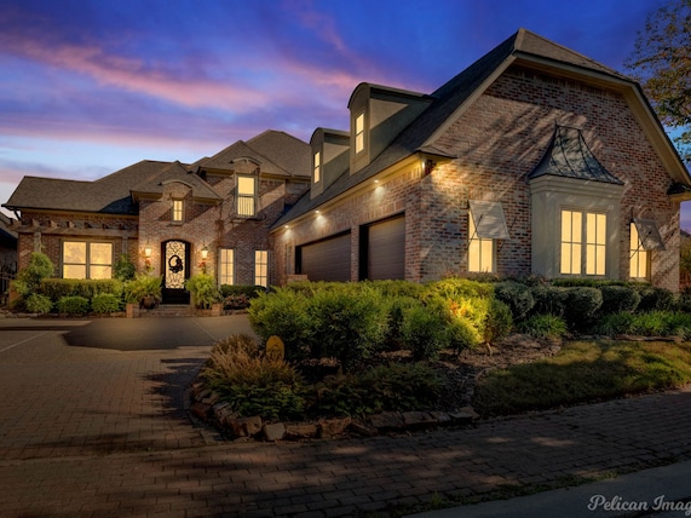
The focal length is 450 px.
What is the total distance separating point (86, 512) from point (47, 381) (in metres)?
4.41

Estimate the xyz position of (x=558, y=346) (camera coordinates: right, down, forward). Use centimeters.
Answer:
(390, 161, 834)

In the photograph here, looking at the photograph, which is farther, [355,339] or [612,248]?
[612,248]

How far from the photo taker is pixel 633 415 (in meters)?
5.52

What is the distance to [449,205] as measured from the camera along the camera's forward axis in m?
10.9

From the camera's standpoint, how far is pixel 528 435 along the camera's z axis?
15.7 ft

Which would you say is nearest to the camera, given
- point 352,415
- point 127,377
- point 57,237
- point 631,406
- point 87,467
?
point 87,467

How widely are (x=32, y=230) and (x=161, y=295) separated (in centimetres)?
687

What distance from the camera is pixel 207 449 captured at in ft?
14.0

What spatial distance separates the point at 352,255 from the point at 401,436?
9626 millimetres

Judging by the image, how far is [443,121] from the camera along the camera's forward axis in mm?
10847

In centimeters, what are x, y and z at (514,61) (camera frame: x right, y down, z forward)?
(430, -503, 1153)

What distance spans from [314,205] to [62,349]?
9.99 metres

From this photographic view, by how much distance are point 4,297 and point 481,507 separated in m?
24.9

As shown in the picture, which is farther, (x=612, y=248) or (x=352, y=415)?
(x=612, y=248)

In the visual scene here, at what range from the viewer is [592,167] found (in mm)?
12363

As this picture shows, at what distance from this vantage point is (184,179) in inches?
866

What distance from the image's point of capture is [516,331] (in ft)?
30.5

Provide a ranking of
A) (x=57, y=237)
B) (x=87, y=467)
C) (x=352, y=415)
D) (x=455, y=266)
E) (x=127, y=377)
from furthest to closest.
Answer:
(x=57, y=237) > (x=455, y=266) > (x=127, y=377) > (x=352, y=415) > (x=87, y=467)

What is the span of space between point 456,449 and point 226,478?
2162mm

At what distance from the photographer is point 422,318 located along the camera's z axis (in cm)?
699

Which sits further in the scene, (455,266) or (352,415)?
(455,266)

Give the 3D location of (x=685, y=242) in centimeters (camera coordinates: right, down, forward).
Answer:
(1858, -89, 2502)
